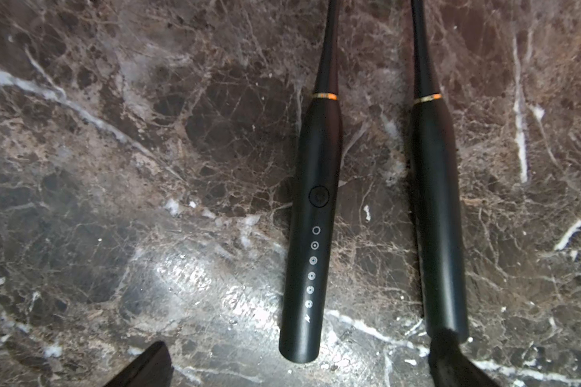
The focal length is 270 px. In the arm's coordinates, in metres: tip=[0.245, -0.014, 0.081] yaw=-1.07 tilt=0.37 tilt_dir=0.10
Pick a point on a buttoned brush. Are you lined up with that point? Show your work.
Buttoned brush: at (311, 221)
Going straight down, the gripper lands at: (284, 290)
Error right in the picture ≈ 0.013 m
Error up in the picture ≈ 0.037 m
Picture right, in the arm's axes = (cos(yaw), sin(yaw)) = (cos(-1.07), sin(-1.07)) = (0.480, -0.877)
Picture up, in the arm's axes = (-sin(yaw), cos(yaw)) = (0.877, 0.480)
Move = error right × picture right + error up × picture up = 0.013 × (0.480, -0.877) + 0.037 × (0.877, 0.480) = (0.039, 0.006) m
Target = tip + move = (0.245, -0.014) + (0.039, 0.006) = (0.284, -0.008) m
Distance to move = √(0.039² + 0.006²) = 0.039 m
Lined up (within 0.02 m)? 0.039 ≥ 0.02, so no
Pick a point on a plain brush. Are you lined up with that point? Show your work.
Plain brush: at (439, 221)
Going straight down, the gripper lands at: (284, 290)
Error right in the picture ≈ 0.087 m
Error up in the picture ≈ 0.034 m
Picture right, in the arm's axes = (cos(yaw), sin(yaw)) = (cos(-1.07), sin(-1.07)) = (0.480, -0.877)
Picture up, in the arm's axes = (-sin(yaw), cos(yaw)) = (0.877, 0.480)
Move = error right × picture right + error up × picture up = 0.087 × (0.480, -0.877) + 0.034 × (0.877, 0.480) = (0.072, -0.060) m
Target = tip + move = (0.245, -0.014) + (0.072, -0.060) = (0.317, -0.074) m
Distance to move = √(0.072² + (-0.060)²) = 0.094 m
Lined up (within 0.02 m)? 0.094 ≥ 0.02, so no
